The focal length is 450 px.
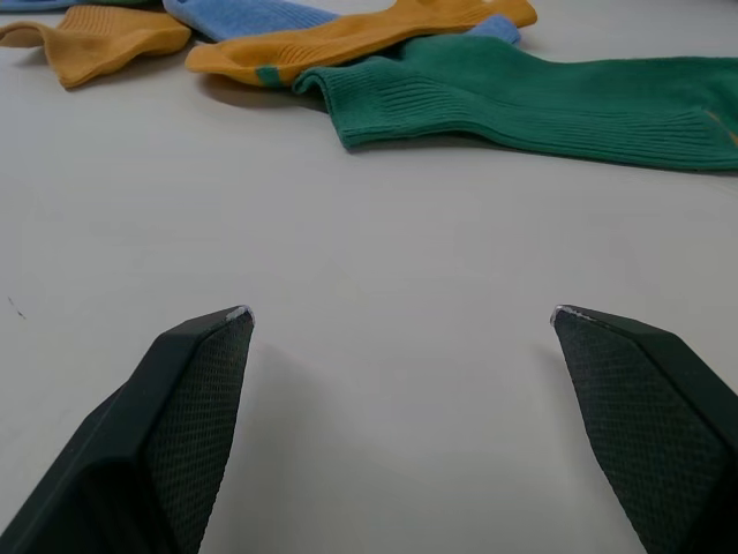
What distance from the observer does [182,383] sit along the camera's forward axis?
0.06 m

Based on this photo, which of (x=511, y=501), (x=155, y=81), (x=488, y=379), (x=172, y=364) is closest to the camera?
(x=172, y=364)

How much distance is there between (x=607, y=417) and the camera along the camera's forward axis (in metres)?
0.08

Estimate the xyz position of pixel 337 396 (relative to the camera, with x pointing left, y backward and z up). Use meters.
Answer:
(0.008, -0.108, -0.029)

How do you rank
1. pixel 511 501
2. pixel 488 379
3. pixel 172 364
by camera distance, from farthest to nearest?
pixel 488 379 → pixel 511 501 → pixel 172 364

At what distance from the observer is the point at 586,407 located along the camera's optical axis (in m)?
0.09

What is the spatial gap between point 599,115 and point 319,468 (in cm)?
18.7

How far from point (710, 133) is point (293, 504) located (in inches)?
8.55

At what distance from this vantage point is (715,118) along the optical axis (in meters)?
0.20

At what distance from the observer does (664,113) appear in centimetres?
19.8

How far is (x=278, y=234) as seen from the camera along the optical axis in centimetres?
14.8

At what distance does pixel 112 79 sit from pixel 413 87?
155 mm

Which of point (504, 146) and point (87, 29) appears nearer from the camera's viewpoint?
point (504, 146)

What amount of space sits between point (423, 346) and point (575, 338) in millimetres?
38

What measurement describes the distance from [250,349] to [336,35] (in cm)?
21.3

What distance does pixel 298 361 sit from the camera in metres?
0.11

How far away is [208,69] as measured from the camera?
20.9cm

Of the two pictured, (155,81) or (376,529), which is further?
(155,81)

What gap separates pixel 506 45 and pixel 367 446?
0.21 m

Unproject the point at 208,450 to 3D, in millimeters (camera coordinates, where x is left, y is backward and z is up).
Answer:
(26, -73, -29)

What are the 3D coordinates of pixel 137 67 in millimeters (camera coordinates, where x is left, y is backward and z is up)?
(124, -237, 111)

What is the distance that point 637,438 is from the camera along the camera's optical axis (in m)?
0.07

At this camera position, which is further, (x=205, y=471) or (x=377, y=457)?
(x=377, y=457)
